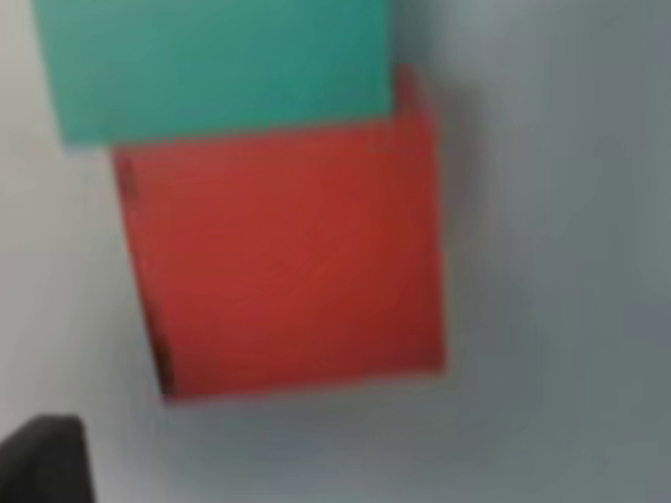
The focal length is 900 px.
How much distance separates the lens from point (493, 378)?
0.525ft

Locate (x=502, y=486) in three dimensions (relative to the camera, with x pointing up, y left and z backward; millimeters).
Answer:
(-44, -31, -169)

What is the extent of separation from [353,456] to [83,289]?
5.6cm

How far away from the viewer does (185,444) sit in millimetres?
162

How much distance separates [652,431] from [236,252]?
89 mm

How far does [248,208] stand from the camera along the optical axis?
12.5 cm

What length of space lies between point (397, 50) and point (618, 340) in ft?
0.212

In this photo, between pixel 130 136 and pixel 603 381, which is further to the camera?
pixel 603 381

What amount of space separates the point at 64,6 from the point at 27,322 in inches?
2.34

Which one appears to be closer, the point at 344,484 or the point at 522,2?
the point at 522,2

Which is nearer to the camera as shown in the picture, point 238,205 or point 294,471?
point 238,205

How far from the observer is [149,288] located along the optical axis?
0.422 feet

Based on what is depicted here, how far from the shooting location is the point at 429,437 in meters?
0.164

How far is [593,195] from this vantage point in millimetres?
147

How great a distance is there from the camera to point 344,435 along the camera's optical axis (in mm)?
163

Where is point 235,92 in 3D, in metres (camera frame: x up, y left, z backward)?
(0.021, 0.013, -0.118)

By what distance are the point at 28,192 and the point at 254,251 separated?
0.142 feet

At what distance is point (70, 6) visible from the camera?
0.113 metres

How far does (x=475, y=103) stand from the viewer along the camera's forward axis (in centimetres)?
14.0

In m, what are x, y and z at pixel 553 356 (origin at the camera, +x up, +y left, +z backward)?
(-0.019, -0.039, -0.159)
